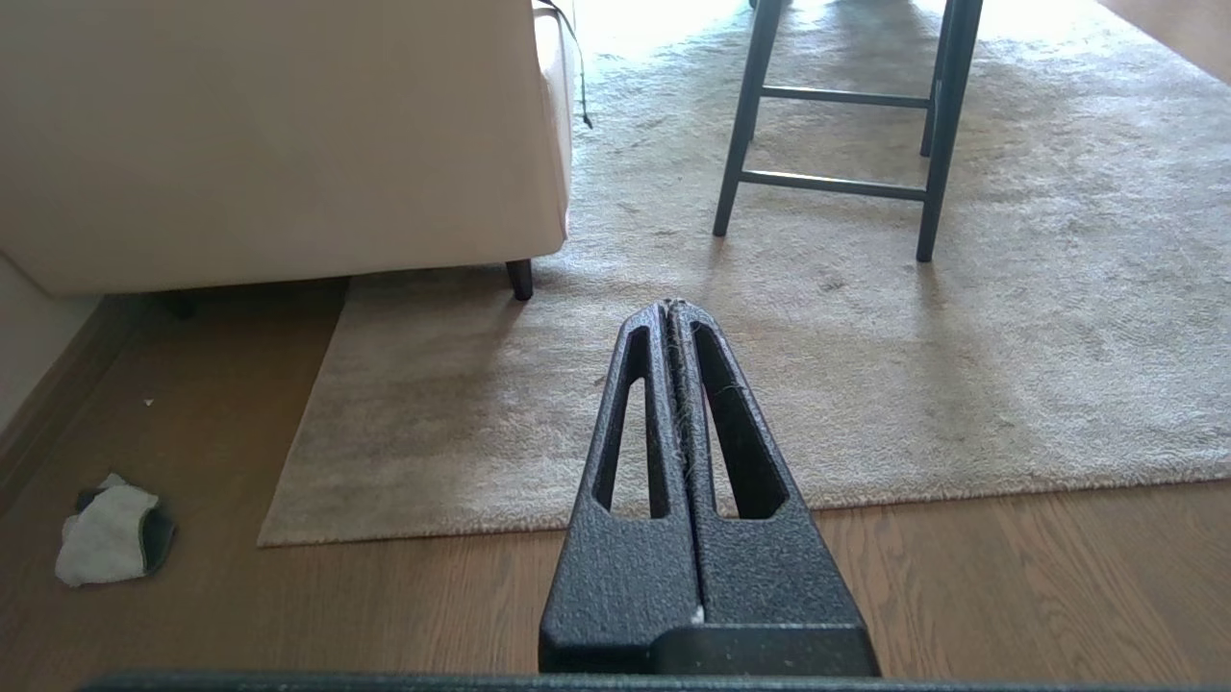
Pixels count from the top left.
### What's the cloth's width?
about 14.4 cm

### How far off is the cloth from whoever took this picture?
about 81.6 cm

